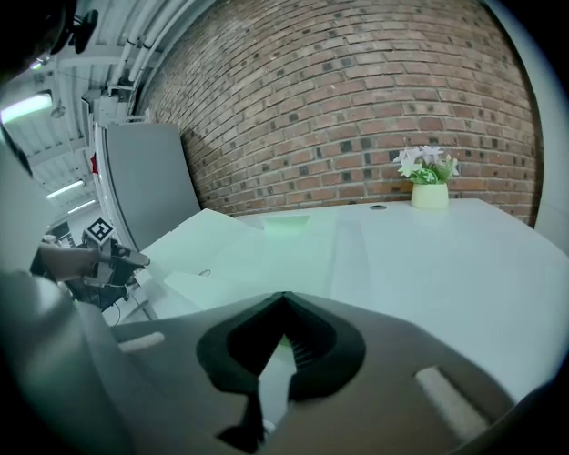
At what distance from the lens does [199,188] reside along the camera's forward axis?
917 mm

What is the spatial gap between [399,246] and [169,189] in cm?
108.3

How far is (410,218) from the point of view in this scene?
0.30 metres

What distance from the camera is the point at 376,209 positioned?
41.2 cm

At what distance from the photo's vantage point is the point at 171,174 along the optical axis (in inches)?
27.38

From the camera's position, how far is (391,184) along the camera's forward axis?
446 millimetres

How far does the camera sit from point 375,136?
40.0 centimetres

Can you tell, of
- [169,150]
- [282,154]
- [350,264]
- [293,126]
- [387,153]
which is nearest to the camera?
[350,264]

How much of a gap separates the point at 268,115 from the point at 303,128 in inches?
7.34

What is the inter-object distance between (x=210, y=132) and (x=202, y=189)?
40.9 cm

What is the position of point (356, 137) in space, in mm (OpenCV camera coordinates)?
(273, -339, 433)

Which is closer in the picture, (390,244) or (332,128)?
(390,244)

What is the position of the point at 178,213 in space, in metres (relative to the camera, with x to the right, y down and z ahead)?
(-0.677, -0.089, 0.752)

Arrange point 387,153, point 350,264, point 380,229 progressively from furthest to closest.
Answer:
point 387,153 → point 380,229 → point 350,264

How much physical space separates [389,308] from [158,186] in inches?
41.77

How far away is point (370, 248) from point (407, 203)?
33.6 cm

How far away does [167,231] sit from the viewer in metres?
0.68

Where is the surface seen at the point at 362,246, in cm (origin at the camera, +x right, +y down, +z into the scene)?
(16.1, 3.9, 26.1)

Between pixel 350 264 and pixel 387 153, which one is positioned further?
pixel 387 153

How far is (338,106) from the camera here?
1.329 feet

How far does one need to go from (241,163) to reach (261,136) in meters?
0.18

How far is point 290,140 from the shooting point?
21.16 inches

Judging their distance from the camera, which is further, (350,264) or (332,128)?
(332,128)
